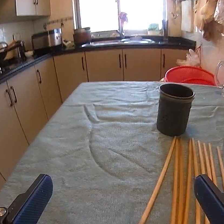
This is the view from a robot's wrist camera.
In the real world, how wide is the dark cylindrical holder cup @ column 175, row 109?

7 cm

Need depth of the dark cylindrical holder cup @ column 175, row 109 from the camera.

34 cm

